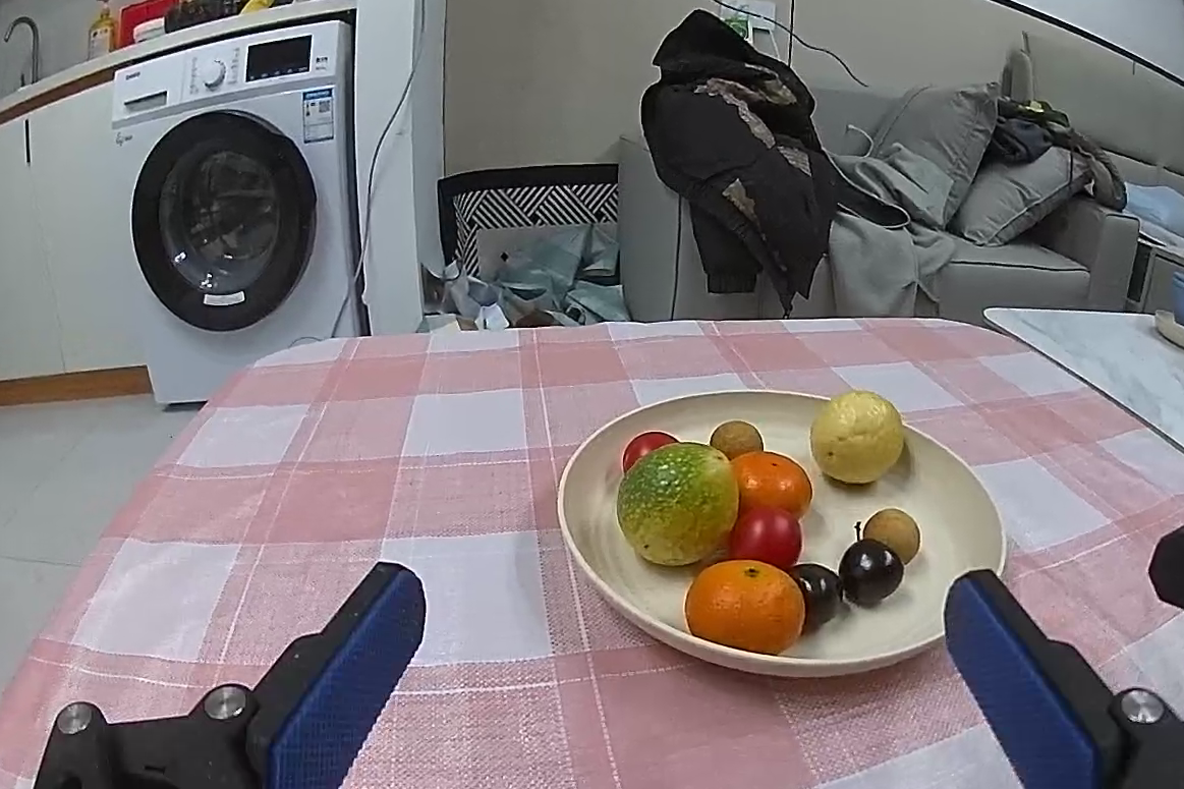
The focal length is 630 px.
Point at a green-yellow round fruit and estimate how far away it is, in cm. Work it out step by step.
Pixel: (680, 496)
Opposite edges: (678, 443), (678, 565)
Size in pixels = 565 − 443 = 122 px
Actual size ≈ 4.8 cm
Depth = focal length × actual size ÷ size in pixels = 630 × 4.8 ÷ 122 = 24.8 cm
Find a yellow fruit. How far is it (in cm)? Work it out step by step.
Pixel: (855, 441)
Opposite edges: (810, 437), (904, 437)
Size in pixels = 904 − 810 = 94 px
Actual size ≈ 4.7 cm
Depth = focal length × actual size ÷ size in pixels = 630 × 4.7 ÷ 94 = 31.5 cm
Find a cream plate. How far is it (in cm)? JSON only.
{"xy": [935, 487], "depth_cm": 29.8}
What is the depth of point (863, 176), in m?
1.322
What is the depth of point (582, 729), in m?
0.182
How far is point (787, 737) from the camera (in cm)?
18.2
